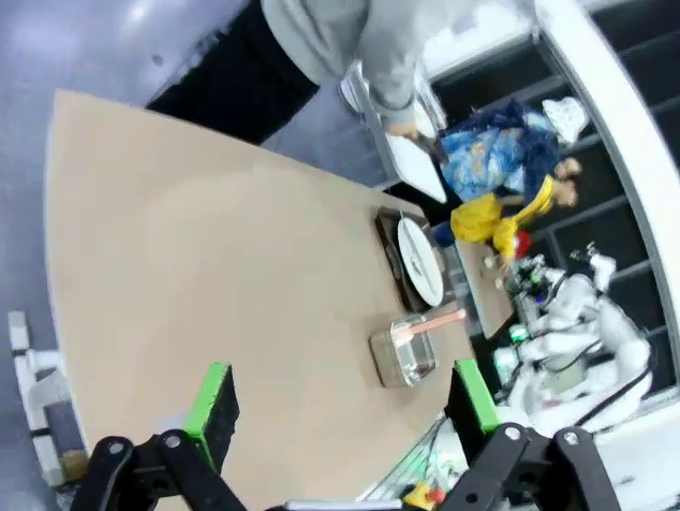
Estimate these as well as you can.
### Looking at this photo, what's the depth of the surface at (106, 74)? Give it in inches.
52.3

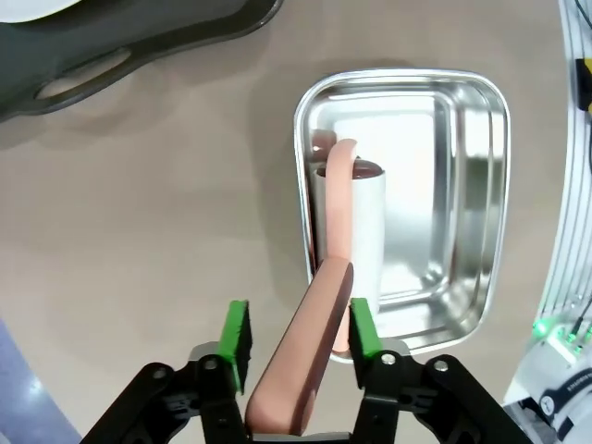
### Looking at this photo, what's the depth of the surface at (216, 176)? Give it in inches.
8.8

